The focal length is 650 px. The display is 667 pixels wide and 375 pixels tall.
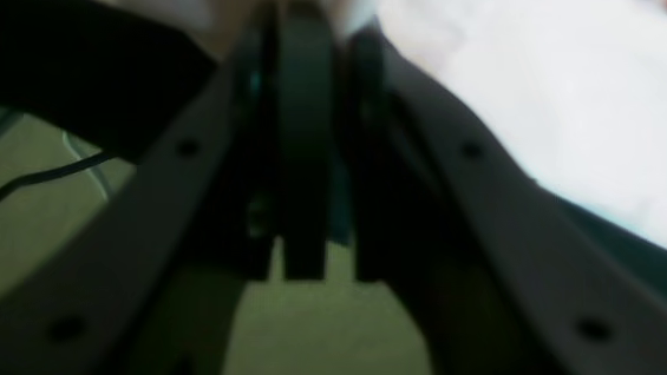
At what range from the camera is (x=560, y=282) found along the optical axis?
0.07 meters

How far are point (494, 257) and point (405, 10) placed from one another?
71 mm

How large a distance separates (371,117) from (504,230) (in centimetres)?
2.8

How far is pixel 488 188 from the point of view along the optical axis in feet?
0.26

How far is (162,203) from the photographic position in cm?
7.5

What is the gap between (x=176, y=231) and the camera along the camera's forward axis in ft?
0.23

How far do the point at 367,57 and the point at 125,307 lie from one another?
53 millimetres

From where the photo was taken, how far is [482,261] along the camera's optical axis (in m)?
0.07

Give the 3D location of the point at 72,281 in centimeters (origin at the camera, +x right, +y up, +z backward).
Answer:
(-2.6, -0.9, -6.5)

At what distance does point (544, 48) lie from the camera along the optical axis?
0.14 meters

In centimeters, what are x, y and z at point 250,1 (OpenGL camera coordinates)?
(-1.8, 4.0, -13.6)

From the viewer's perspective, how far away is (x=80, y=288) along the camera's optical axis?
0.07 meters

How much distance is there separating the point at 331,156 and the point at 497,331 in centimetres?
3.4

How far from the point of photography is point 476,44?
138mm

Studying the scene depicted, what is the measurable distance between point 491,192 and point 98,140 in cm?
11.4

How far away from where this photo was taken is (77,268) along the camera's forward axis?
0.07 m

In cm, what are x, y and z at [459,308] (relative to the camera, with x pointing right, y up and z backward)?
(1.5, -1.4, -7.8)
